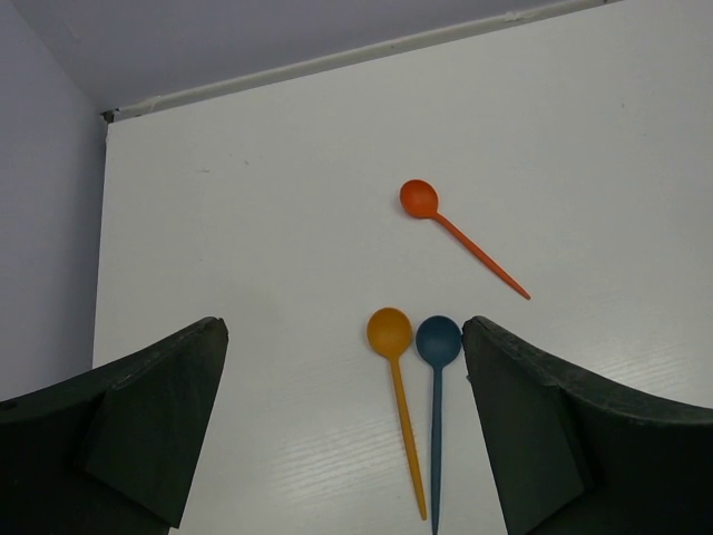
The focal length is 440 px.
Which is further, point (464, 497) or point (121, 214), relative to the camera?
point (121, 214)

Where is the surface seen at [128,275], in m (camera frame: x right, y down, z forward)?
(-0.252, 0.002, 0.472)

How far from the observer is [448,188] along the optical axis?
0.487 metres

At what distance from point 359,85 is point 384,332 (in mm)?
355

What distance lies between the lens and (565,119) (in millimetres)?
519

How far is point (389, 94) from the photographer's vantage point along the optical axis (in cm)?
56.8

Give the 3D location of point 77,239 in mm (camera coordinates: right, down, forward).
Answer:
(-330, -41, 505)

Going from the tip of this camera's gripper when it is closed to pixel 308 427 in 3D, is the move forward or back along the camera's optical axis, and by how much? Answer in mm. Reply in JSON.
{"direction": "forward", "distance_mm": 231}

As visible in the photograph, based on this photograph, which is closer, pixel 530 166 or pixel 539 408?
pixel 539 408

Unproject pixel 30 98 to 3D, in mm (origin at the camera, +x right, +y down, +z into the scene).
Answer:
(-367, -195, 481)

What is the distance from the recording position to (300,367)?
406 mm

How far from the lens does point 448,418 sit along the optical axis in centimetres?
37.3

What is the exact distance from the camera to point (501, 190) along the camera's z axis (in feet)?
1.572

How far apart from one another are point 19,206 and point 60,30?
0.832ft

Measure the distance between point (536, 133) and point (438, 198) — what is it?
15.3 cm

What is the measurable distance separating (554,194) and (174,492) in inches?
18.34

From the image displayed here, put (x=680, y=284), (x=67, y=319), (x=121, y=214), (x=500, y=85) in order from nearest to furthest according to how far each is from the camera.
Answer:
(x=680, y=284), (x=67, y=319), (x=121, y=214), (x=500, y=85)

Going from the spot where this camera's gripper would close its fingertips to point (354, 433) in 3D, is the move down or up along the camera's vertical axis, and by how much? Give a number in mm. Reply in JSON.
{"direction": "down", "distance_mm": 121}

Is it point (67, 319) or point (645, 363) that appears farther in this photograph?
point (67, 319)

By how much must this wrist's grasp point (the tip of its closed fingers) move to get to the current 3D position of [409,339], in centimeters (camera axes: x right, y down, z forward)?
(5.2, 4.4, 25.2)

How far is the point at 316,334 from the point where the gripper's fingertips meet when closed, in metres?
0.276

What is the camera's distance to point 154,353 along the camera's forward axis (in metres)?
0.105

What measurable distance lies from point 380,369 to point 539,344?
14.7cm

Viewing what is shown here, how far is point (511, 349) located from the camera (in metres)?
0.107

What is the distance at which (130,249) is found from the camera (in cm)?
48.9

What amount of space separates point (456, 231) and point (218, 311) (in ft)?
0.843

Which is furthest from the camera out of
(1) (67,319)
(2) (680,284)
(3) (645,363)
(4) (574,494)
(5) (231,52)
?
(5) (231,52)
